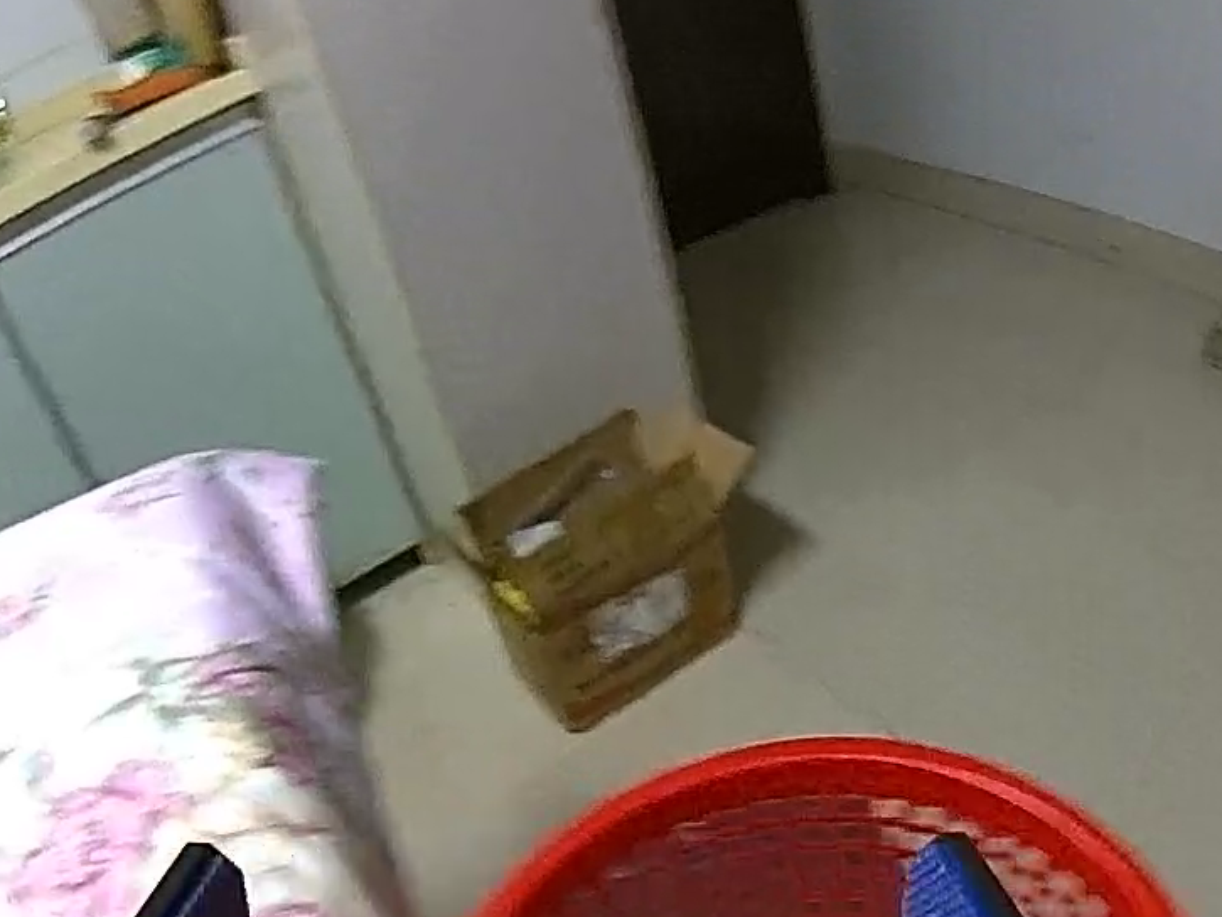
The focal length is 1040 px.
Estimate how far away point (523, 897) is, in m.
0.28
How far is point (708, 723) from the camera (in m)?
1.20
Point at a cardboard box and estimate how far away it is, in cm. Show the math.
Pixel: (599, 555)
Opposite edges: (501, 630), (730, 495)
Apparent size = √((730 - 501)² + (630 - 495)²) = 266 px
Physical size ≈ 30.2 cm
Depth = focal length · physical size / apparent size = 1040 · 30.2 / 266 = 118.1 cm
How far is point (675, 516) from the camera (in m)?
1.16
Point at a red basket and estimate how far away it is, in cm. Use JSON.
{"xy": [720, 912], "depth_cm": 32.5}
